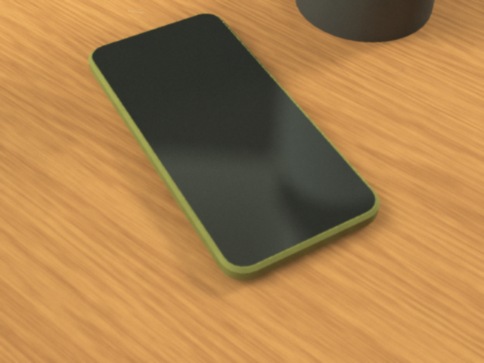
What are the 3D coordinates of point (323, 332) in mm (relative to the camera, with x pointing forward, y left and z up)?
(277, -30, -56)

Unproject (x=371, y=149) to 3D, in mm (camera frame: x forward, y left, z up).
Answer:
(339, -59, 15)

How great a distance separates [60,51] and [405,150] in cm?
17.9

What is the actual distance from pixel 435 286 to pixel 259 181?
0.083 m

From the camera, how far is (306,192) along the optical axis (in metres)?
0.311

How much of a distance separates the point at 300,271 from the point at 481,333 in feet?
0.234

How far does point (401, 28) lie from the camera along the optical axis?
1.266ft

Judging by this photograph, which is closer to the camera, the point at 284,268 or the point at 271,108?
the point at 284,268

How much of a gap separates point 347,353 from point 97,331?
3.63 inches

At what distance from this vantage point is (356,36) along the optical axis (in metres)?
0.387

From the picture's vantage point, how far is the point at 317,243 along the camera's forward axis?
0.297m

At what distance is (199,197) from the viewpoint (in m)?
0.308

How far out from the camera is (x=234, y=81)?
1.166 ft

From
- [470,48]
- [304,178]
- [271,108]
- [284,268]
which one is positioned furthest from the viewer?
[470,48]

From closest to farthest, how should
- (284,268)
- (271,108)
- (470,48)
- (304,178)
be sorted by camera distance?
(284,268) → (304,178) → (271,108) → (470,48)

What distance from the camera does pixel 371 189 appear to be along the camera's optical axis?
313 millimetres

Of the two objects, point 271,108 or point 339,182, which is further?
point 271,108

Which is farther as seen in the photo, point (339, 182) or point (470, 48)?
point (470, 48)

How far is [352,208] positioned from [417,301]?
4.5 cm

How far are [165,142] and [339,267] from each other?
0.094 meters

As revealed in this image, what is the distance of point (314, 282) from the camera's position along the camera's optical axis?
0.292 m

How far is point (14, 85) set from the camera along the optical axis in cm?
36.3

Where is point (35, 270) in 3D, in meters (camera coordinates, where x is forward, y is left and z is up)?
(0.293, 0.081, -0.035)
